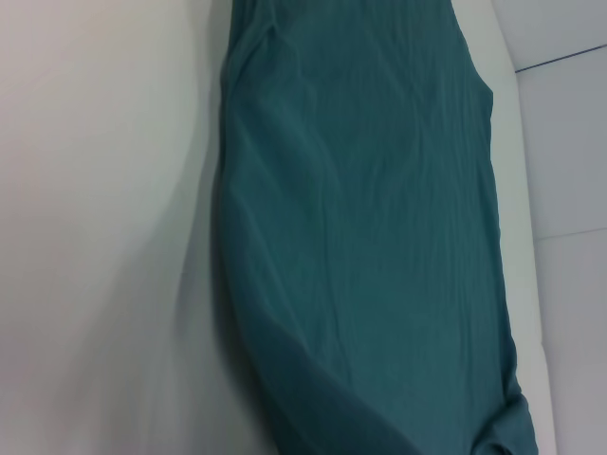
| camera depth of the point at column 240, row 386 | 0.22 metres |
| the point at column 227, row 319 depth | 0.22 metres |
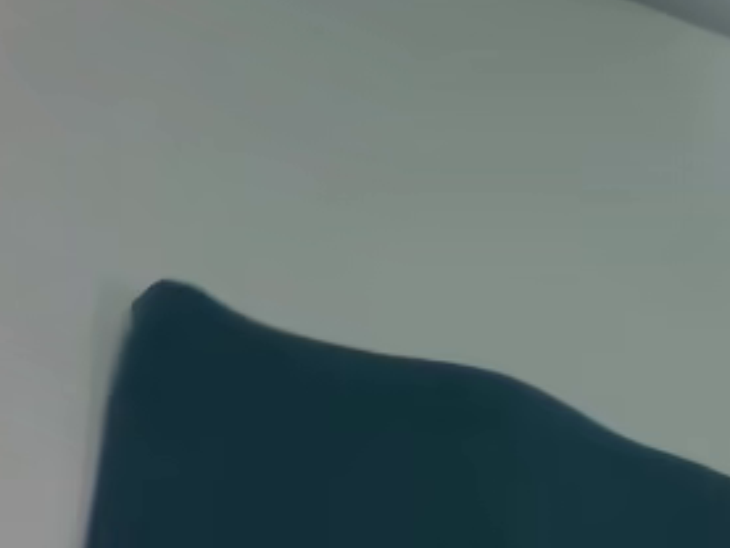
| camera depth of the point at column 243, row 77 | 0.56 metres |
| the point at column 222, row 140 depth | 0.52 metres |
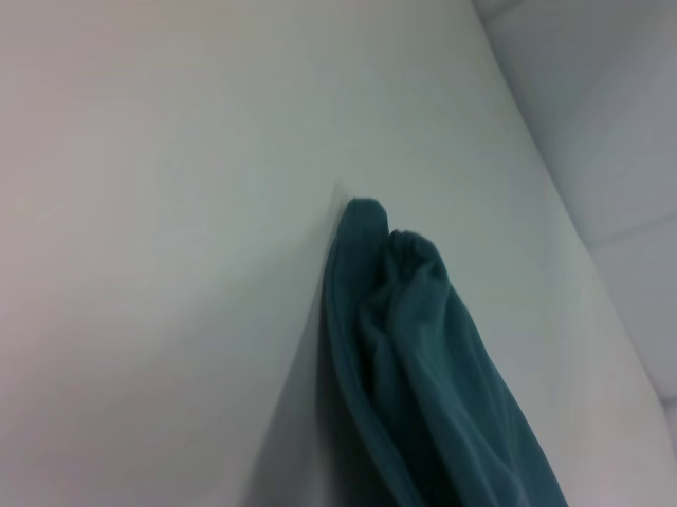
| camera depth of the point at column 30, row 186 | 0.16 metres |
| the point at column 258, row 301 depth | 0.23 metres |
